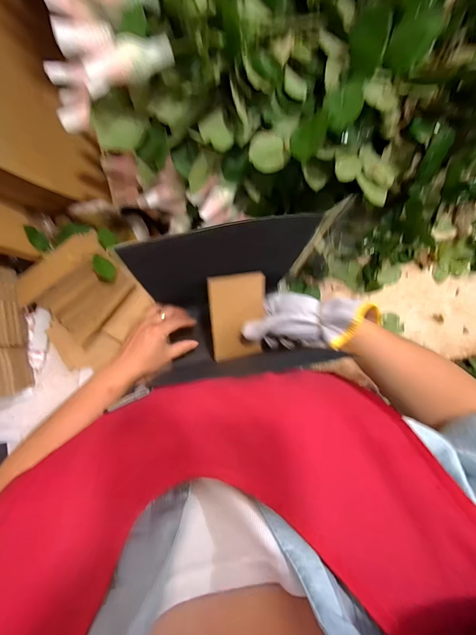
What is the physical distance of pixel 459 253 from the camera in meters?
0.591

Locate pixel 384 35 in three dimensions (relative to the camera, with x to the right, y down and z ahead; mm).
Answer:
(159, -306, 312)

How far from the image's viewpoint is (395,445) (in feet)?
0.618

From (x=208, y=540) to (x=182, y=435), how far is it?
6.0cm

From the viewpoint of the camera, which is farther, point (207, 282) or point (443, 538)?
point (207, 282)

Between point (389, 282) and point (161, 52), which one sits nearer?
point (161, 52)

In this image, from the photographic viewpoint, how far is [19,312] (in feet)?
1.714

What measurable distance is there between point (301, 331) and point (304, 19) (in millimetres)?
366

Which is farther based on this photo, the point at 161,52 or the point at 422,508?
the point at 161,52

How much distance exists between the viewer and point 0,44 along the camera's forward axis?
0.418m

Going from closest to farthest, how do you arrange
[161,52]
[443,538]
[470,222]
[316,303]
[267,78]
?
[443,538] < [161,52] < [267,78] < [316,303] < [470,222]

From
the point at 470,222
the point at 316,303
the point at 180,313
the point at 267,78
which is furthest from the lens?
the point at 470,222

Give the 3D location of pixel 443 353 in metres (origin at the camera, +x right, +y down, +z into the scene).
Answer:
(0.425, 0.074, 0.595)

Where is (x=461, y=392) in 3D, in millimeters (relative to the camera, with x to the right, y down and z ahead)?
(253, 85, 325)

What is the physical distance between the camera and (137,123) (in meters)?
0.338

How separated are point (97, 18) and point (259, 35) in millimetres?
167

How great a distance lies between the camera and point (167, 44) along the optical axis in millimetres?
283

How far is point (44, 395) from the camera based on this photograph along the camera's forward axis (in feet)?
1.801

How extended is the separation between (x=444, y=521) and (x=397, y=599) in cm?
4.7

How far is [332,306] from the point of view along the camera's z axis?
391mm

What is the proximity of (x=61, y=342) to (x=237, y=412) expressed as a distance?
454mm

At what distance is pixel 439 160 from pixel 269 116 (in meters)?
0.277

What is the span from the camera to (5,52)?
42.2cm
